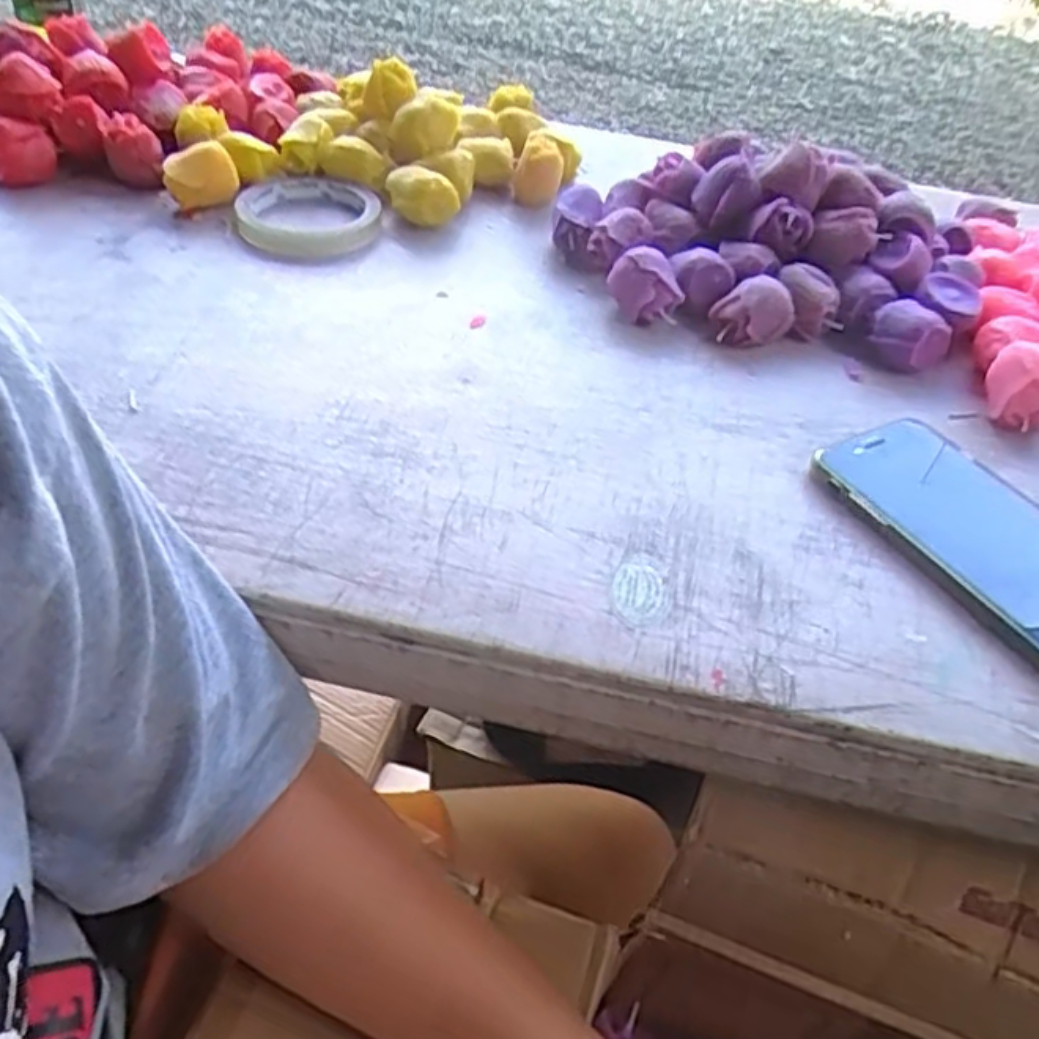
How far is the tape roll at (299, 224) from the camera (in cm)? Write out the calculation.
Endpoints: (233, 217), (382, 217)
Physical span ≈ 9.6 cm
Span in pixels = 382 − 233 = 149 px
Focal length ≈ 890 px
Distance from the camera = focal length × physical span / span in pixels = 890 × 9.6 / 149 = 57.3 cm
